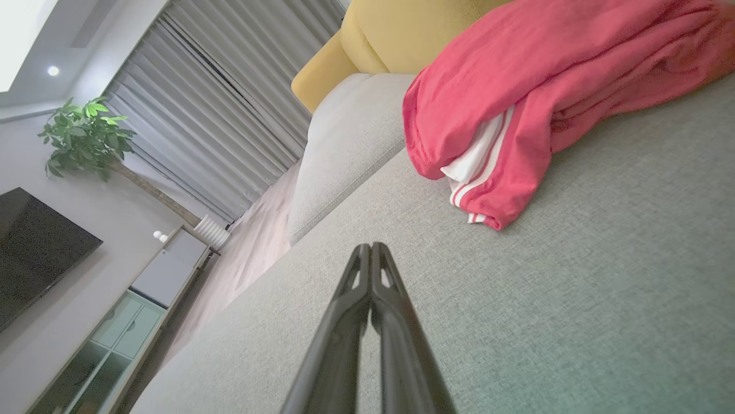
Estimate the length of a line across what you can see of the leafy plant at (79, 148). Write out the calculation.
Real size ~ 77.9 cm
Endpoints: (57, 175), (109, 112)
Size in pixels = sqrt((109 - 57)**2 + (175 - 112)**2) = 82 px
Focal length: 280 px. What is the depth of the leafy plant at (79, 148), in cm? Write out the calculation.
Distance = focal length * real size / size in pixels = 280 * 77.9 / 82 = 266.0 cm
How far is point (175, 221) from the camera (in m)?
3.208
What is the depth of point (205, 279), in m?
2.710
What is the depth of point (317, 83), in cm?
250.7
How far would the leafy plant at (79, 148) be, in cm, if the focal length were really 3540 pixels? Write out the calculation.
Distance = focal length * real size / size in pixels = 3540 * 77.9 / 82 = 3363.0 cm
